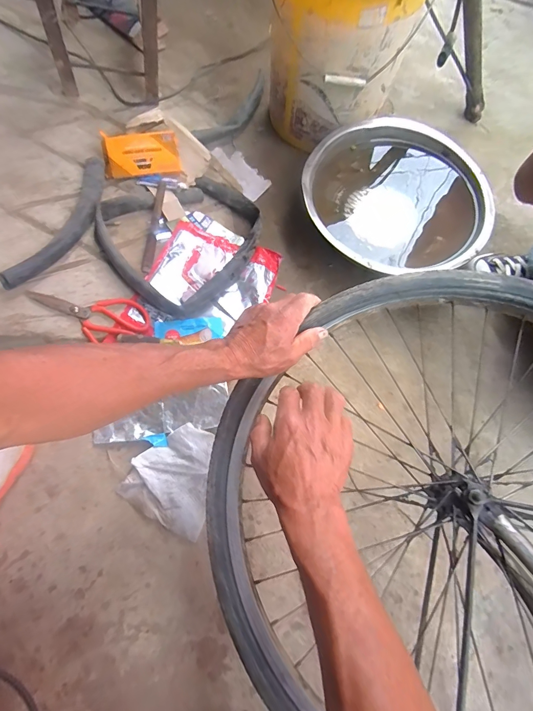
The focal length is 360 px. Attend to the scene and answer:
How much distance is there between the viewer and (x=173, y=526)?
0.541 m

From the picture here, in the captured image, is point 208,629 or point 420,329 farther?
point 420,329

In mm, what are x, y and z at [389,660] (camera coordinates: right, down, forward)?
(83, 206, 245)

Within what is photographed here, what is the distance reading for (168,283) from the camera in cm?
69.0

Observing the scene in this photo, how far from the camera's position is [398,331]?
28.97 inches

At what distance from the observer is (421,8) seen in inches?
26.42

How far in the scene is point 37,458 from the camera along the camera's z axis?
0.564 meters

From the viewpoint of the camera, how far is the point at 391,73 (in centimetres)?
75.7

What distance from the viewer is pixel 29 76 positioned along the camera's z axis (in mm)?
804

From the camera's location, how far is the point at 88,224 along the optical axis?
68.4cm

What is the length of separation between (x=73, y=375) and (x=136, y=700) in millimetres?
461

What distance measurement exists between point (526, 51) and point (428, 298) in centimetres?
146.1

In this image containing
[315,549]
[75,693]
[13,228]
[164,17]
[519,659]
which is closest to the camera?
[315,549]

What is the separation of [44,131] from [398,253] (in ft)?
2.528

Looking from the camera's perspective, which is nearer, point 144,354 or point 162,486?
point 144,354

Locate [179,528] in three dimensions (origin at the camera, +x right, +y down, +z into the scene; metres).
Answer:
(-0.130, 0.258, 0.540)

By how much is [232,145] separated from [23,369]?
773 millimetres

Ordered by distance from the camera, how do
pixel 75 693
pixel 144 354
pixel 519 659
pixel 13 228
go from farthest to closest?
1. pixel 13 228
2. pixel 519 659
3. pixel 75 693
4. pixel 144 354

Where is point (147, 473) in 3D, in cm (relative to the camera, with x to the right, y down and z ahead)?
(-18.2, 18.0, 55.4)

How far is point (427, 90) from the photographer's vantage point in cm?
106.6

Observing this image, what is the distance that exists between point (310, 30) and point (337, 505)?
78.4 centimetres

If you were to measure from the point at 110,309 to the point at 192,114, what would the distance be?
1.895 feet
